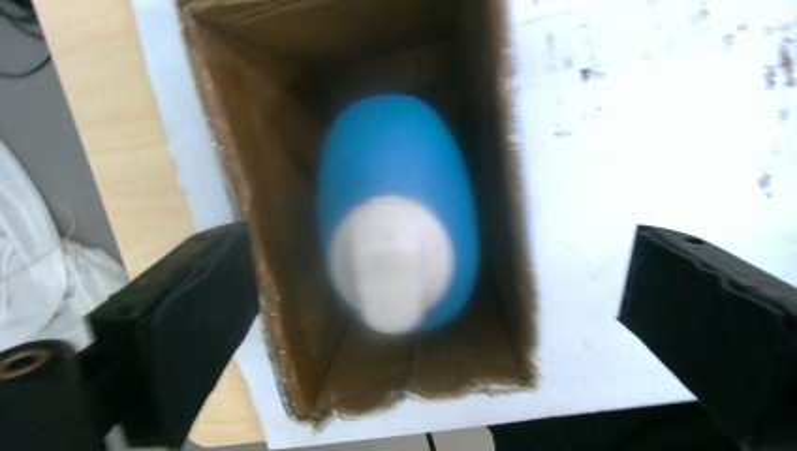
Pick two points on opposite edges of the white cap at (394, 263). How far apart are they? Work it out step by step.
Real size ≈ 4.0 cm
Edges: (348, 216), (435, 304)
Size in the image = √((435 - 348)² + (304 - 216)²) = 124 px
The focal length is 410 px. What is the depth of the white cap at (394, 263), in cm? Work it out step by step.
Depth = focal length × real size / size in the image = 410 × 4.0 / 124 = 13.2 cm
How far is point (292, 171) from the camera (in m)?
0.190
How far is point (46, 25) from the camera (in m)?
0.308
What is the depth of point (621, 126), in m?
0.276
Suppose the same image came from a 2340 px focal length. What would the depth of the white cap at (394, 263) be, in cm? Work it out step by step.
Depth = focal length × real size / size in the image = 2340 × 4.0 / 124 = 75.5 cm
